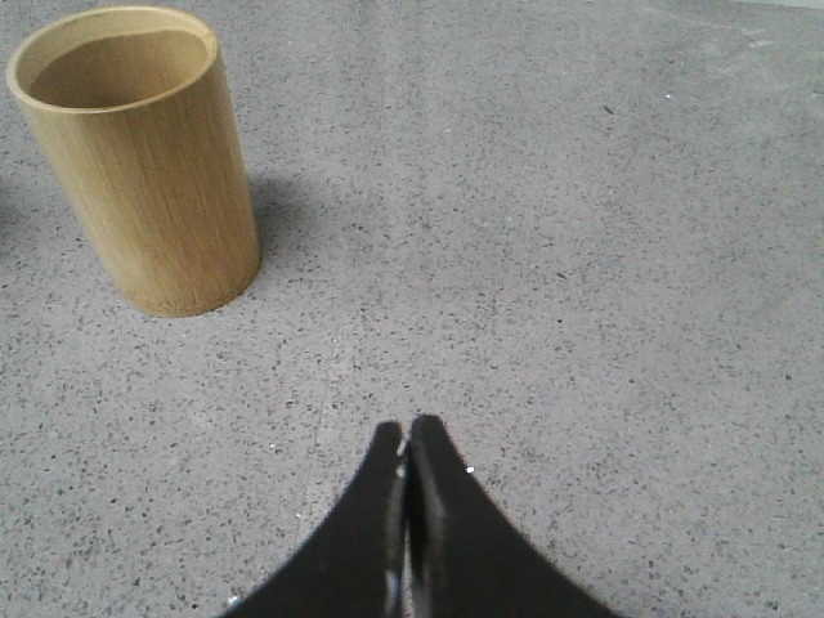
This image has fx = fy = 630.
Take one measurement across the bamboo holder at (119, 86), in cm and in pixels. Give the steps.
True span: about 7.7 cm
Edge pixels: (70, 197), (232, 116)
Span in pixels = sqrt((232 - 70)^2 + (197 - 116)^2) = 181 px
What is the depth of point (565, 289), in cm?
36.1
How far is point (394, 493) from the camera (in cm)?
8.6
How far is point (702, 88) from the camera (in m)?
0.497
